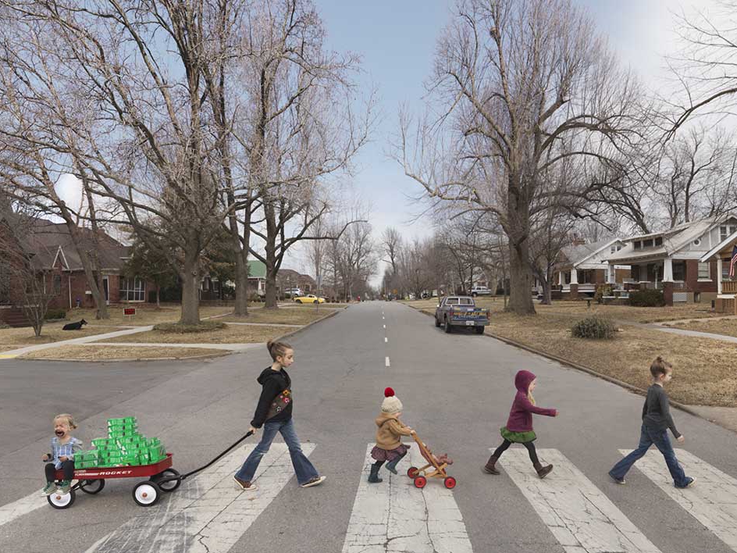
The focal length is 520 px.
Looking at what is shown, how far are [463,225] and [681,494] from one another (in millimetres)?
36506

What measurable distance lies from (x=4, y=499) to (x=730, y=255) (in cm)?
3448

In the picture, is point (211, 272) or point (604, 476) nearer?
point (604, 476)

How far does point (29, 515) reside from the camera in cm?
458

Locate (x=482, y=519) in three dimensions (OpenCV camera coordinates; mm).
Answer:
(945, 2024, 4316)

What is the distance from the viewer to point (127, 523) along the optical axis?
14.2ft

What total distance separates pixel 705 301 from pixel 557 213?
1833 centimetres

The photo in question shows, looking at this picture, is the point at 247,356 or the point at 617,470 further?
the point at 247,356

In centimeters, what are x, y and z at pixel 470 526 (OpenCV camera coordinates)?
(82, 202, 419)

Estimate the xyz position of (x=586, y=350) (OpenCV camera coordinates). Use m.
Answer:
(6.40, 2.16, 15.17)

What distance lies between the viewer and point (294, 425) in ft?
25.0

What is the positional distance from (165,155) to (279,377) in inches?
681

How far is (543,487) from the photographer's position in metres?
5.07

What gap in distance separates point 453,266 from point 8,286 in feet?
182

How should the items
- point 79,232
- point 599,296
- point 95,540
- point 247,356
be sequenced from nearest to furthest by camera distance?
point 95,540, point 247,356, point 79,232, point 599,296

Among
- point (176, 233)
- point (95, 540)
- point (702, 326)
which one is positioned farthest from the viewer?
point (176, 233)

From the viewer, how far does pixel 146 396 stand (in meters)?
10.00

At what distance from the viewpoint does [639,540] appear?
12.9ft

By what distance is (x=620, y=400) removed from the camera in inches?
366

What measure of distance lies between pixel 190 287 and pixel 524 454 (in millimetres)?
19082

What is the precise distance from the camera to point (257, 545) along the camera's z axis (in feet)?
12.8

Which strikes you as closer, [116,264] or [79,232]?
[79,232]

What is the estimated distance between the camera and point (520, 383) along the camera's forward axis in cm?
530
